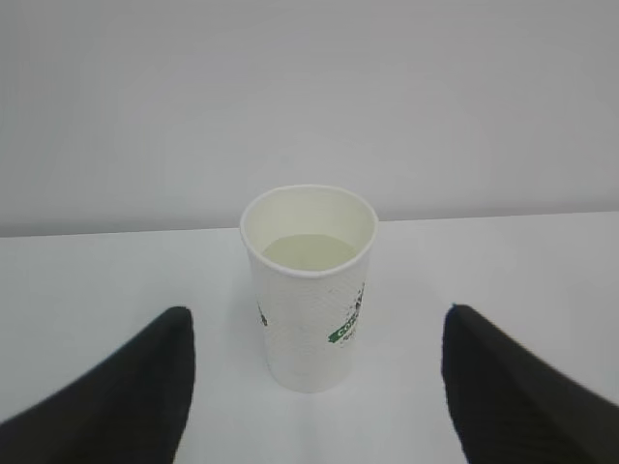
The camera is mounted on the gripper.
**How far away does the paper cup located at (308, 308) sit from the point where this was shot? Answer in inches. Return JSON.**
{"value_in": 9.9}

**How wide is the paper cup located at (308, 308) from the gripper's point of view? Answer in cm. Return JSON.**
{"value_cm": 6.3}

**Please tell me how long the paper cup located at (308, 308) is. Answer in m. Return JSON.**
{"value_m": 0.131}

